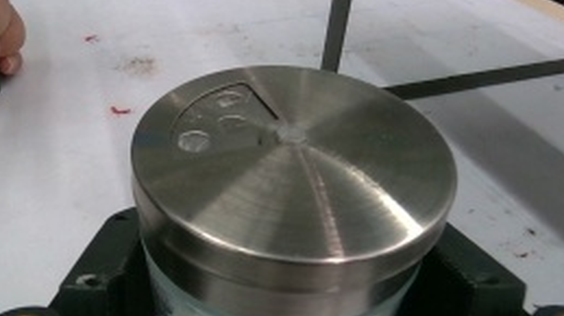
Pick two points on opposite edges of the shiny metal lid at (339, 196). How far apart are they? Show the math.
True size: about 3.6 cm
Edge pixels: (136, 196), (451, 196)
Size in the image = 451 - 136 = 315 px
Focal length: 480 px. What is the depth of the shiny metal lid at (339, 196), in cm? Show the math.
Distance = focal length * true size / size in the image = 480 * 3.6 / 315 = 5.5 cm
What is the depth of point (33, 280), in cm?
17.8
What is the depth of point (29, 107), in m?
0.262
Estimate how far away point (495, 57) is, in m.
0.323
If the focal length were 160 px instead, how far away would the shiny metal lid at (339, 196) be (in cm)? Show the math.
Distance = focal length * true size / size in the image = 160 * 3.6 / 315 = 1.8 cm
